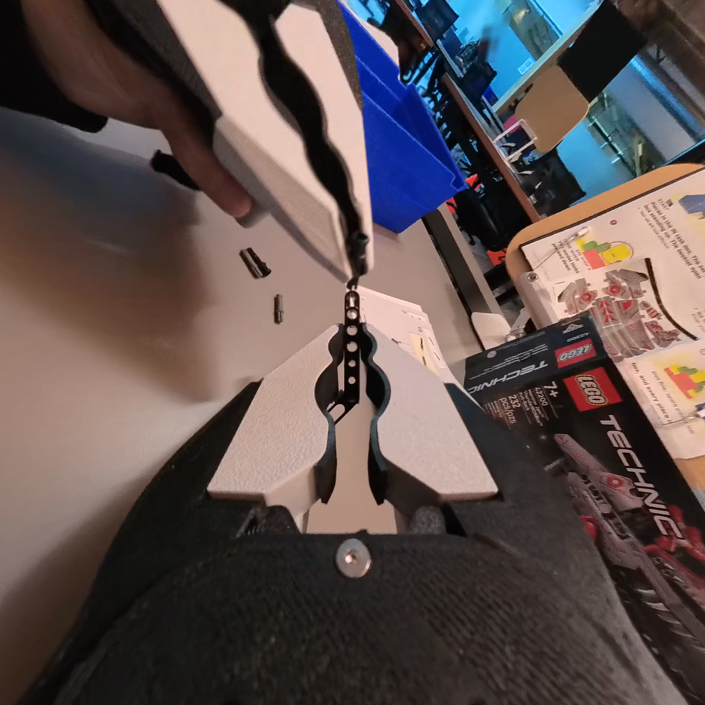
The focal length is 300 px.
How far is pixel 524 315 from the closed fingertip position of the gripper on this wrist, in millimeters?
388

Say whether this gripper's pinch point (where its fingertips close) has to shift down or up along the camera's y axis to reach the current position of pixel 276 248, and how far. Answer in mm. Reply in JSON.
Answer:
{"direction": "up", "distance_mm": 73}

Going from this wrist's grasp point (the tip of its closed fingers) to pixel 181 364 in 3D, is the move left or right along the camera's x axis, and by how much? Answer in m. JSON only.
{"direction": "left", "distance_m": 0.093}

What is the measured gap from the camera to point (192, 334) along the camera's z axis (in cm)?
17.2

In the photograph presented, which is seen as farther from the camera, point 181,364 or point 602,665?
point 181,364

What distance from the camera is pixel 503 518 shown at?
0.06m

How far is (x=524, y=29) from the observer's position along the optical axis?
196.26 inches

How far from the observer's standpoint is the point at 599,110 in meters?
5.00

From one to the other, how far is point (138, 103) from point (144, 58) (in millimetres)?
52

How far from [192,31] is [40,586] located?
0.19m

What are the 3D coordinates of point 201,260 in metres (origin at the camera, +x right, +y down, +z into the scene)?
(-0.100, -0.061, 0.197)

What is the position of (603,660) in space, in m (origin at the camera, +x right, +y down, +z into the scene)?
(0.034, 0.041, 0.040)

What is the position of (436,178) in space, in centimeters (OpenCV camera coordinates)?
(9.5, -19.7, 33.5)

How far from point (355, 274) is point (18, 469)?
0.477 feet

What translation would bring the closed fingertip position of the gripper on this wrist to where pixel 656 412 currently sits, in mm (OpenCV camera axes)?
(319, 77, 157)

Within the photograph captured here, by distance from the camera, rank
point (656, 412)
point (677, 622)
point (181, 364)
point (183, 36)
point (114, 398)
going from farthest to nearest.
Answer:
point (656, 412), point (677, 622), point (181, 364), point (114, 398), point (183, 36)

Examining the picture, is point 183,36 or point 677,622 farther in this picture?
point 677,622

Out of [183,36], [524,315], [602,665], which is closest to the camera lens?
[602,665]

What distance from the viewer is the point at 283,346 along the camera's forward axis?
21.1cm

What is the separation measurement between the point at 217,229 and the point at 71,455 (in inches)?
6.49

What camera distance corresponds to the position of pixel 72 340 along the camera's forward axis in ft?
0.44

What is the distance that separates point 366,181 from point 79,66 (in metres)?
0.12

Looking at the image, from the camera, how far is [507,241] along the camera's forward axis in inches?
77.06

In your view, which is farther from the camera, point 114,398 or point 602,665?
point 114,398

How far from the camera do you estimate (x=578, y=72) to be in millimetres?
1372

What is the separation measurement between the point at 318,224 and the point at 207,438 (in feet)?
0.26

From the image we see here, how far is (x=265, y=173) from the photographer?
99 millimetres
